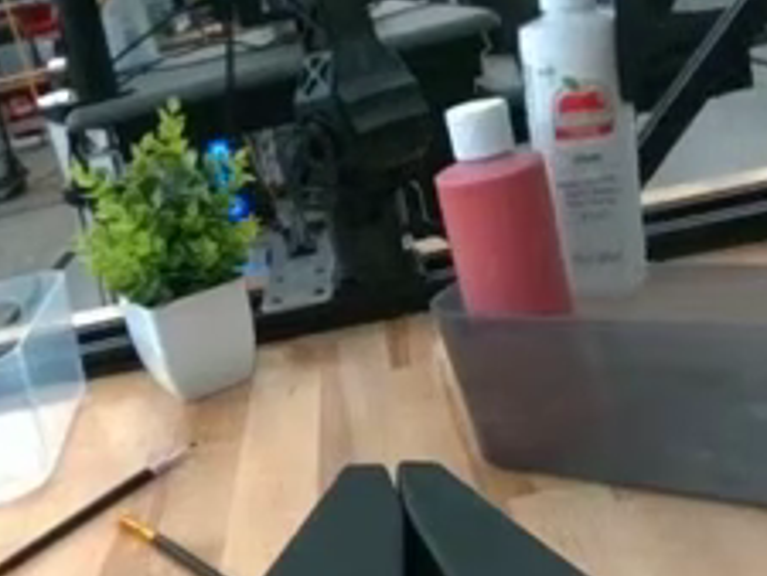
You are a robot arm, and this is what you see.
Prompt: Suppose the picture is shown in a mirror. Does the grey bin at 727,386 then appear on the right?
Response: No.

Prompt: Which half of a mirrored copy of this photo contains the white bottle at 581,120, right or left?
Response: Left.

